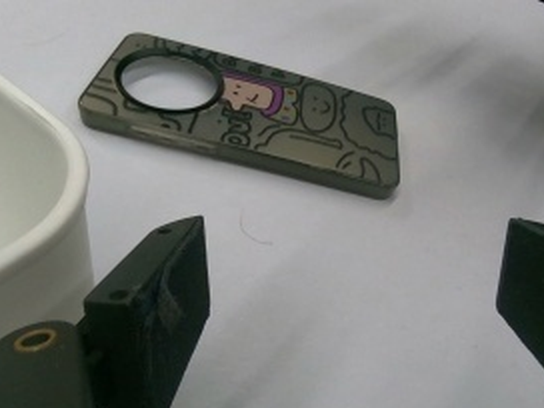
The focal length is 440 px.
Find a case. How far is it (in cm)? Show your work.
Position in the image: (247, 109)
Edges: (97, 75), (396, 149)
Size in the image = √((396 − 97)² + (149 − 75)²) = 308 px
Real size ≈ 16.3 cm
Depth = focal length × real size / size in the image = 440 × 16.3 / 308 = 23.3 cm
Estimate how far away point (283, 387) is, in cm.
16.1
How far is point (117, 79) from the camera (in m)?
0.224
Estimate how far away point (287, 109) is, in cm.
24.2
